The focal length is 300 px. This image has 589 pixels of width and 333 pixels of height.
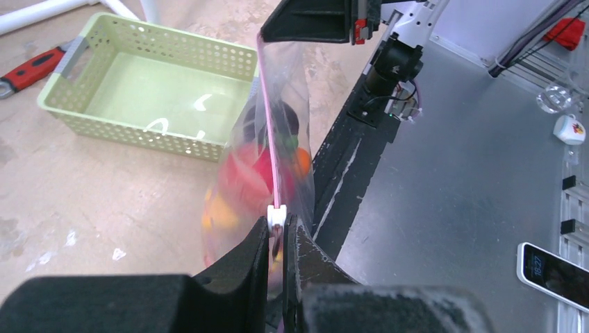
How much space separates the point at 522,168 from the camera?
651mm

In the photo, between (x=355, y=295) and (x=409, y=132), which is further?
(x=409, y=132)

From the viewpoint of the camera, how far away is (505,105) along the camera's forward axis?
2.389 ft

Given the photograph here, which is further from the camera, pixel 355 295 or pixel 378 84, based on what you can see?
pixel 378 84

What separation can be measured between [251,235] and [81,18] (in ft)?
2.345

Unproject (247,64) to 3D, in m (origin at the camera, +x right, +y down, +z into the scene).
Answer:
(-0.098, -0.199, 0.565)

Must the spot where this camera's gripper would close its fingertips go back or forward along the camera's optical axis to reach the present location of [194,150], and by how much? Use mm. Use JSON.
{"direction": "forward", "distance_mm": 339}

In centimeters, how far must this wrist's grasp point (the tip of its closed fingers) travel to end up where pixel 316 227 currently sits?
36.1

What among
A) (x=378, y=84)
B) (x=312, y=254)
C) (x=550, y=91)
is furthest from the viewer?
(x=550, y=91)

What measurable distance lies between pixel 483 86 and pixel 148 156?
77.7 centimetres

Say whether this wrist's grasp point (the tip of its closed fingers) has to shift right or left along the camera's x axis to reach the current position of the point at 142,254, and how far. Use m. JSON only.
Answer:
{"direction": "left", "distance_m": 0.223}

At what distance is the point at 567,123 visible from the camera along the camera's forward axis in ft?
2.299

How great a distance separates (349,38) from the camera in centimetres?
24.9

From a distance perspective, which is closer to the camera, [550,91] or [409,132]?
[409,132]

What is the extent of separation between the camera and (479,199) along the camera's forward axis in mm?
592

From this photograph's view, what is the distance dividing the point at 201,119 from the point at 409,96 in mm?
438

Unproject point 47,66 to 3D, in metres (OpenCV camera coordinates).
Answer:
(-0.441, -0.179, 0.516)

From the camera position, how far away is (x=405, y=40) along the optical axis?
1.683ft

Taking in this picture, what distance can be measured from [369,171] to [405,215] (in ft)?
0.340

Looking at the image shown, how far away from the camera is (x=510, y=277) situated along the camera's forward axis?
53.5 cm

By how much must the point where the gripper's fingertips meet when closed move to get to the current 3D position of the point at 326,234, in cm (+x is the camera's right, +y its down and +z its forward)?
(5.3, 8.5, 35.0)

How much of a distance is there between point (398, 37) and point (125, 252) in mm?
557

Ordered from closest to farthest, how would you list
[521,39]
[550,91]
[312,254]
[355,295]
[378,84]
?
[355,295], [312,254], [378,84], [521,39], [550,91]

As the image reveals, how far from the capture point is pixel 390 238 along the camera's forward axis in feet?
1.704

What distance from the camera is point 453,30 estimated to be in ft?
2.495

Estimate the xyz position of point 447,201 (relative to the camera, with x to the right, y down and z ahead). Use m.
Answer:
(0.287, 0.063, 0.575)

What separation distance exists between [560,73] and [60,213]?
1204 mm
